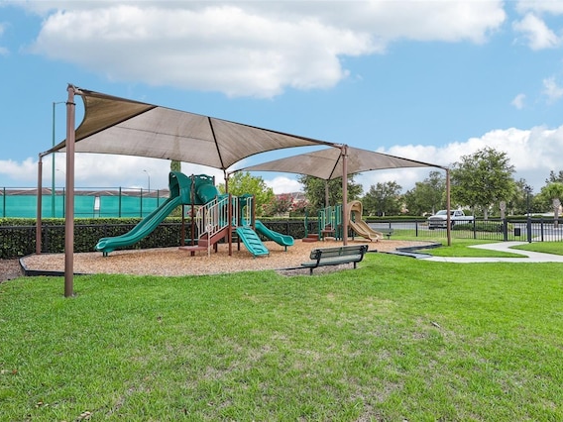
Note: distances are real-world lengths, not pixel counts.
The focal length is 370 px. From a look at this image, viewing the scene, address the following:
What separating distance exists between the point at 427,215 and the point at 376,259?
172 feet

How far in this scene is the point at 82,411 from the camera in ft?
8.64

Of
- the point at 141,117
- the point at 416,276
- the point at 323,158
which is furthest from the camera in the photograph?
the point at 323,158

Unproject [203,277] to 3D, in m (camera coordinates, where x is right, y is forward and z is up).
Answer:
(-1.50, 7.17, -1.29)

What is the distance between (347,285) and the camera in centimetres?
637

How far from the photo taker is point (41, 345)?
3.76 meters

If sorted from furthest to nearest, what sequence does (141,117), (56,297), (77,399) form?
1. (141,117)
2. (56,297)
3. (77,399)

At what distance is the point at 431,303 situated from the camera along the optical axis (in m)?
5.42

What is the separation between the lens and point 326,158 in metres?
16.7

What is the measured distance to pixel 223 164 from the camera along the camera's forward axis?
1503cm

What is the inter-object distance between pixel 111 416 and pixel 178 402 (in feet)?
1.49

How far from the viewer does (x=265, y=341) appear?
386 cm

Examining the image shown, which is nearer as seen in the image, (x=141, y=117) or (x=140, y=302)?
(x=140, y=302)

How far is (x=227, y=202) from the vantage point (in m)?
11.7

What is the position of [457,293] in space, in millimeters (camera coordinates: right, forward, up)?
(2844, 6039, -1338)

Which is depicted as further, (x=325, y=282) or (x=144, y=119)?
(x=144, y=119)

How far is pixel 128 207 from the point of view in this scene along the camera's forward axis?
23.5 m

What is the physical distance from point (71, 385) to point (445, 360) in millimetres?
3280

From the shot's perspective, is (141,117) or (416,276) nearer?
(416,276)

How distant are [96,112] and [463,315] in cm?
801

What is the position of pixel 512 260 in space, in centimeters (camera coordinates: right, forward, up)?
(644, 1040, -136)

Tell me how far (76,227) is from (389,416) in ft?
40.6

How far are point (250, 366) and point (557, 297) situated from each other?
207 inches
